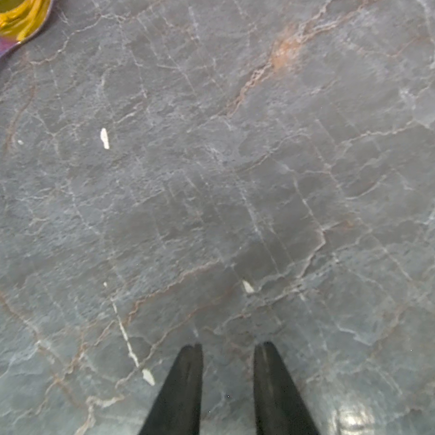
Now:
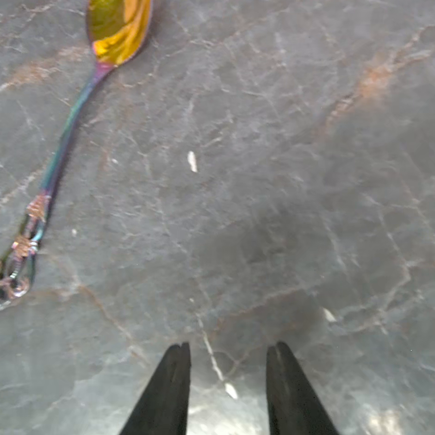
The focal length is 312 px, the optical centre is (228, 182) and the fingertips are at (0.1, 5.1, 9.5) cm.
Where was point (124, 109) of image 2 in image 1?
[31, 88]
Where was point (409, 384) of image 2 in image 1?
[328, 349]
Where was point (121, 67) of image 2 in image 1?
[27, 43]
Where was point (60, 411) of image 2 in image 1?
out of view
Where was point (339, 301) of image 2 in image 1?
[257, 271]
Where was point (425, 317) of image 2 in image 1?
[341, 279]
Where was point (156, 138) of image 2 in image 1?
[65, 116]
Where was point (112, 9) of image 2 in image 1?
out of view
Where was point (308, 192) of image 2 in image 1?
[225, 163]
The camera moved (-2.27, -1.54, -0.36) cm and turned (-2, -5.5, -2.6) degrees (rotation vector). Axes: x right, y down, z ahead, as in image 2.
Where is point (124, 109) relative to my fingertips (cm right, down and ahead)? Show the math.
In image 1: (31, 88)
Lens distortion: small
With the camera's turn undone = (31, 88) rotated by (2, 5.5, 2.6) degrees = (73, 73)
Parallax in x = 73 - 124 = -51 px
Pixels from centre = 73 - 228 = -155 px
Depth = (focal length * move right - pixels from centre * move ahead) / parallax = (312 * (-2.27) - (-155) * (-0.36)) / (-51) = (-708.24 - 55.8) / (-51) = -764.04 / (-51) = 15.0 cm
Right of the camera ~ -5.0 cm
Down from the camera ~ -3.2 cm
From the fingertips = (right, down, depth) - fingertips = (-5.0, -3.2, 15.0) - (0.1, 5.1, 9.5) = (-5.1, -8.3, 5.5) cm
If I closed now, would that point be between the fingertips? no
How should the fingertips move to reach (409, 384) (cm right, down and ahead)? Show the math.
In image 1: (328, 349)
Lens distortion: small
With the camera's turn undone = (328, 349) rotated by (2, 5.5, 2.6) degrees = (352, 346)
Parallax in x = 352 - 409 = -57 px
Pixels from centre = 352 - 228 = 124 px
Depth = (focal length * move right - pixels from centre * move ahead) / parallax = (312 * (-2.27) - 124 * (-0.36)) / (-57) = (-708.24 - (-44.64)) / (-57) = -663.6 / (-57) = 11.6 cm
Right of the camera ~ 6.8 cm
Down from the camera ~ 7.0 cm
From the fingertips = (right, down, depth) - fingertips = (6.8, 7.0, 11.6) - (0.1, 5.1, 9.5) = (6.7, 1.9, 2.1) cm
If I closed now, would that point be between the fingertips? no
